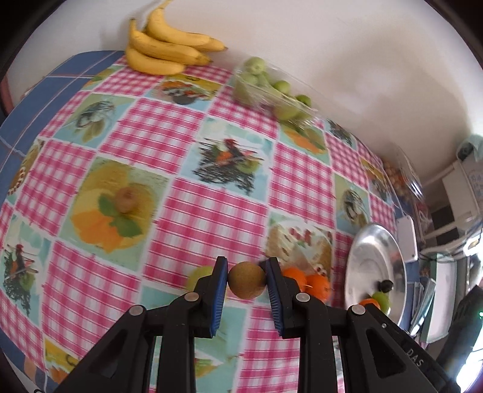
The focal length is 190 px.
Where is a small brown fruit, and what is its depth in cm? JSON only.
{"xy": [247, 281], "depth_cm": 10.3}
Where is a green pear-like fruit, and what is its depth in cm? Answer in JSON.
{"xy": [255, 66], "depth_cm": 27.2}
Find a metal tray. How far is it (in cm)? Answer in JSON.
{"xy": [374, 259], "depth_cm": 28.2}
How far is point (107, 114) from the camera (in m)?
0.20
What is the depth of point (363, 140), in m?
0.43
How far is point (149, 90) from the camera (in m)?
0.24
